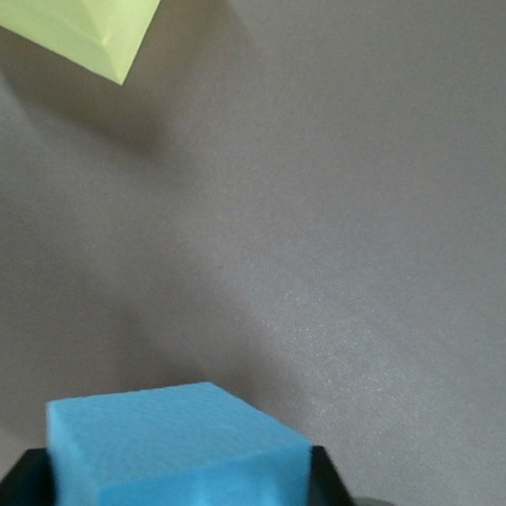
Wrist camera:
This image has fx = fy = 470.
Operator: Which arrow key, right or left, moves a cursor on this image from the green block at 98,35 toward the light blue block at 181,482?
Robot: Right.
Operator: If the green block at 98,35 is handed over to where the light blue block at 181,482 sits, which way does it travel in the image, right or left?
Robot: Right.
Operator: Does a band rising from the image's bottom edge touch the green block at 98,35 before it touches the light blue block at 181,482?
Robot: No.
